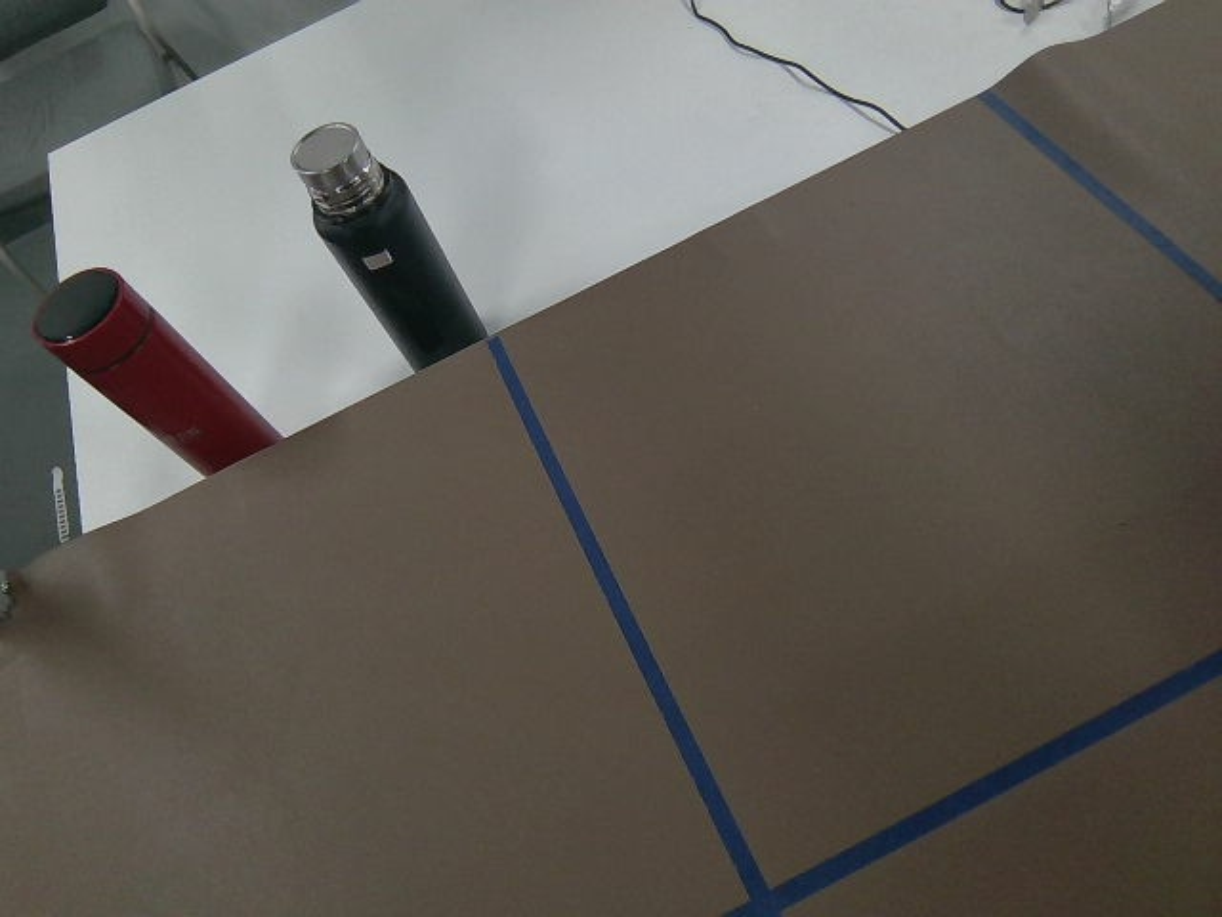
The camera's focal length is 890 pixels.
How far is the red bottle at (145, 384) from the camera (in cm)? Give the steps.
Actual span ≈ 6.1 cm
Edge pixels: (122, 410), (186, 342)
Apparent span = sqrt((186 - 122)^2 + (410 - 342)^2) = 93 px
Depth = focal length * actual span / apparent span = 890 * 6.1 / 93 = 58.4 cm
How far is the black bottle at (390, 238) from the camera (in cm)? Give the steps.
Actual span ≈ 6.5 cm
Edge pixels: (342, 266), (423, 220)
Apparent span = sqrt((423 - 342)^2 + (266 - 220)^2) = 93 px
Depth = focal length * actual span / apparent span = 890 * 6.5 / 93 = 62.2 cm
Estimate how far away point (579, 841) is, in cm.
45.2
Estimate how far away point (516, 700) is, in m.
0.496
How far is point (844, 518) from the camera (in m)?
0.507
